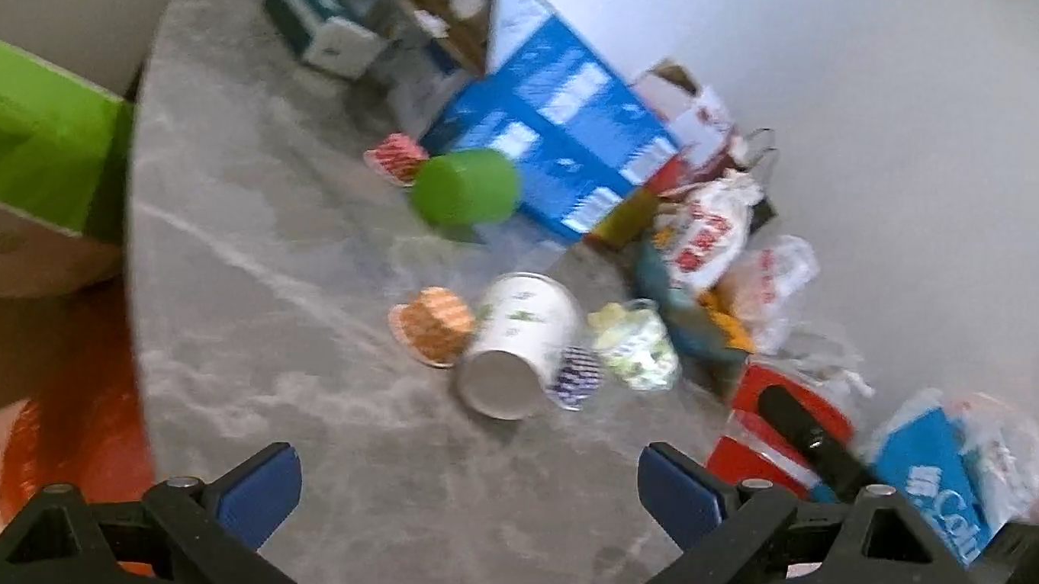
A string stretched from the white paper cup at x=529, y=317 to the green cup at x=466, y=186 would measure 16.6 centimeters.
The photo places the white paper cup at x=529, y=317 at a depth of 33.8 centimeters.
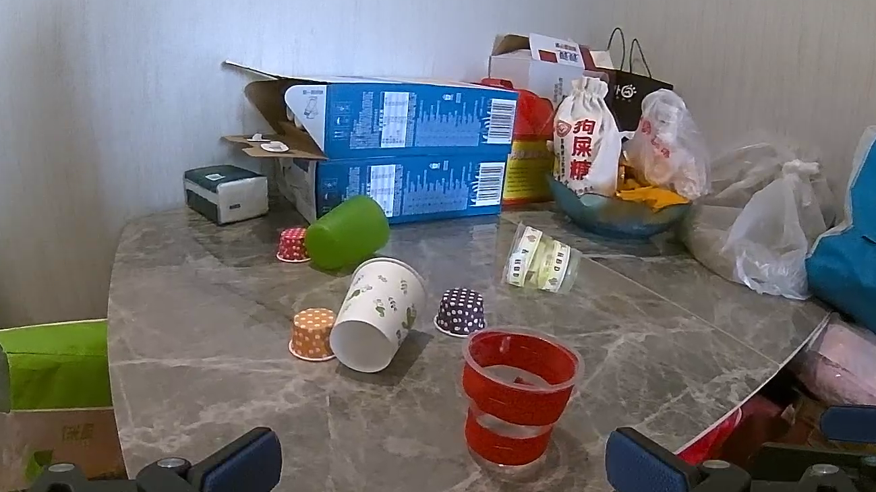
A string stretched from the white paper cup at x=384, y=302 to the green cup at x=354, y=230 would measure 19.2 centimeters.
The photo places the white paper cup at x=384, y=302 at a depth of 38.4 centimeters.
